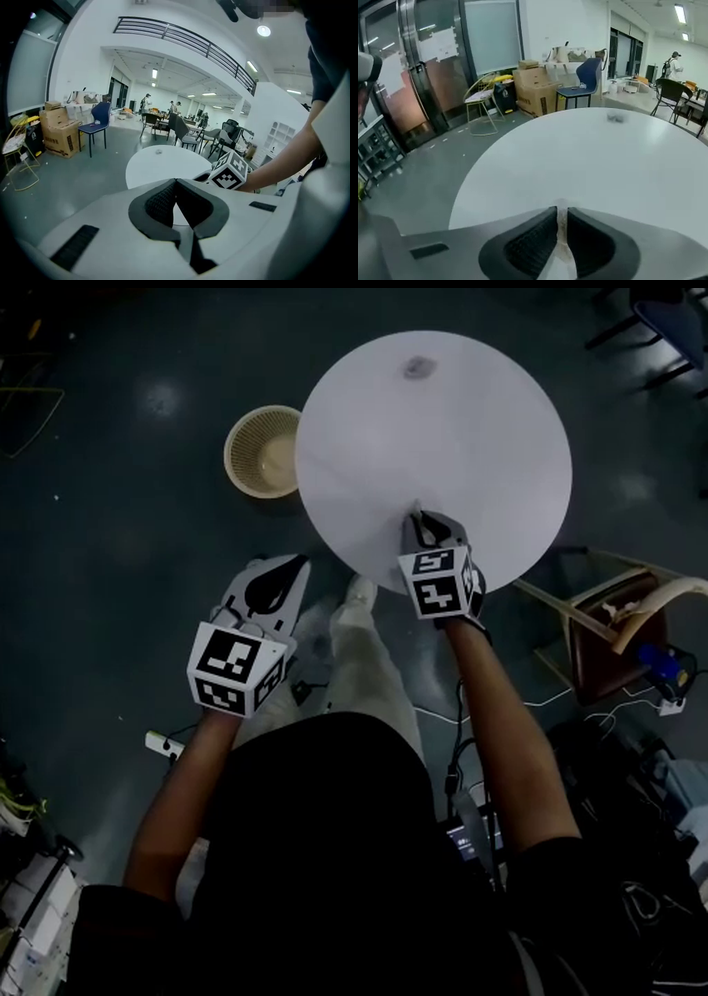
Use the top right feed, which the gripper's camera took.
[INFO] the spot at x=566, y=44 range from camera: 1.61 m
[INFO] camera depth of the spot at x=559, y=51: 1.67 m
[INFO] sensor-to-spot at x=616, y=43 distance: 3.01 m
